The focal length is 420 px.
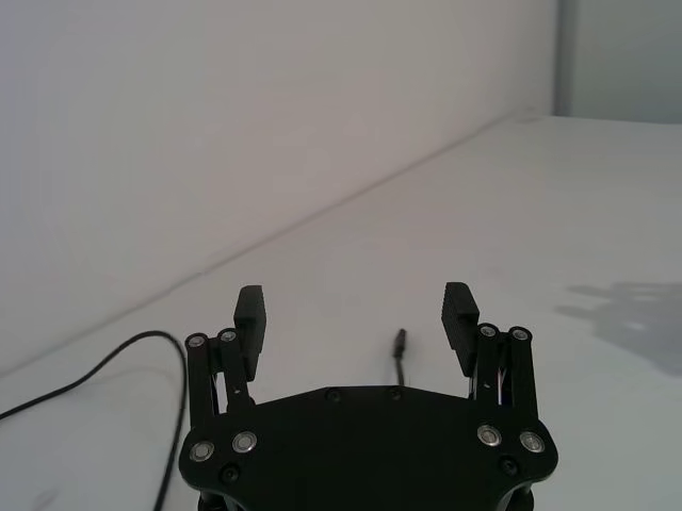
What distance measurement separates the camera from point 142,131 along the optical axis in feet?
1.48

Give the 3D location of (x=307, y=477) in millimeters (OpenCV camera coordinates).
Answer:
(-8, 51, 97)

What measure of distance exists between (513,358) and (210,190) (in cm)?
46.0

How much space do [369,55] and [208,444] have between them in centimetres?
63.7

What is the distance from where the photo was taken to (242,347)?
0.15m

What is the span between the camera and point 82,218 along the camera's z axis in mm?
439

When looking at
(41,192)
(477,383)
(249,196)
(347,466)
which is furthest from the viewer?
(249,196)

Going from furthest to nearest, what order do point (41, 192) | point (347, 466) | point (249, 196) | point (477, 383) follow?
point (249, 196) > point (41, 192) > point (477, 383) > point (347, 466)

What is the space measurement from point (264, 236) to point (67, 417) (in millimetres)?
316

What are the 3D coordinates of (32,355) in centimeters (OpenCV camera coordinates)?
(-33.2, 10.6, 44.8)

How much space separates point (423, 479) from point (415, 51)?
71.1cm

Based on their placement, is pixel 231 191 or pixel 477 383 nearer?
pixel 477 383

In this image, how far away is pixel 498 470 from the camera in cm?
9.7

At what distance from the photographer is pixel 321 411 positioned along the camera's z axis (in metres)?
0.11

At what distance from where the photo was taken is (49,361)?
46.8 centimetres

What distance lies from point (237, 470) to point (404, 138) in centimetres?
70.8

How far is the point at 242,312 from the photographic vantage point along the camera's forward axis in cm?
16.2

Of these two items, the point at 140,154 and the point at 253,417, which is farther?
the point at 140,154

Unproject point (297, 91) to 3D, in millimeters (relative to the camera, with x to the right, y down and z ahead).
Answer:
(-57, -225, 566)

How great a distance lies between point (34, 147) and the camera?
0.39 metres

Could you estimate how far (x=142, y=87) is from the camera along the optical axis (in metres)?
0.44

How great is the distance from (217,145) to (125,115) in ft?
0.36

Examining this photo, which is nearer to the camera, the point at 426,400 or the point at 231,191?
the point at 426,400
